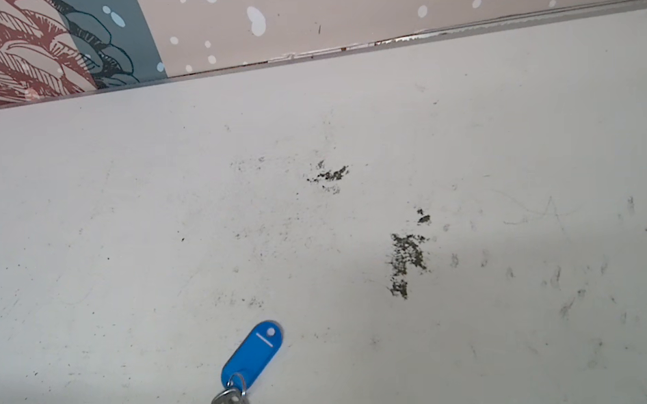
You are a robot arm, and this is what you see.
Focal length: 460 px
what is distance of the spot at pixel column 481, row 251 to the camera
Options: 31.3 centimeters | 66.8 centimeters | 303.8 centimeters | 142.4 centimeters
31.3 centimeters

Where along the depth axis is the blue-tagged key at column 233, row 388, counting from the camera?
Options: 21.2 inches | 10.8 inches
10.8 inches

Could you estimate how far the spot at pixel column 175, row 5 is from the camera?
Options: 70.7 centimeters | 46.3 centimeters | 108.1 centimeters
46.3 centimeters

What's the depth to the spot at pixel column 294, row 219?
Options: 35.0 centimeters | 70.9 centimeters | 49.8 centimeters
35.0 centimeters

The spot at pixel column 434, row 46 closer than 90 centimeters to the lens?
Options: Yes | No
Yes

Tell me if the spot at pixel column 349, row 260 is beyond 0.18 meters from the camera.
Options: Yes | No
Yes

